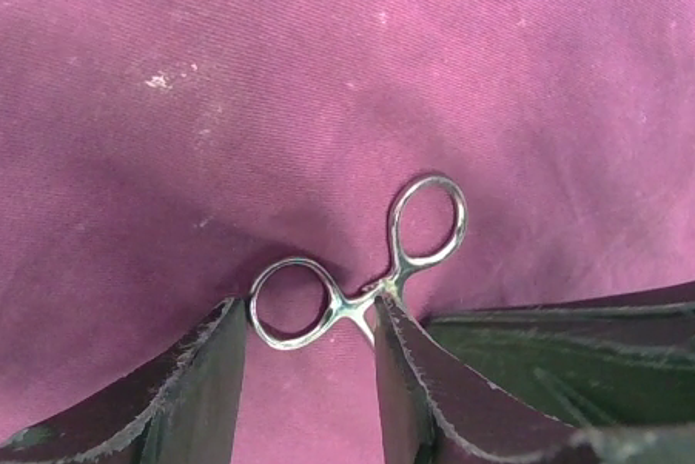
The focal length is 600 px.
Is the cloth located at (150, 67) to the gripper's left or to its right?
A: left
B: right
-> A
Compute the depth of the cloth located at (150, 67) in camera coordinates.
A: 4 inches
B: 7 inches
C: 11 inches
D: 17 inches
-> A
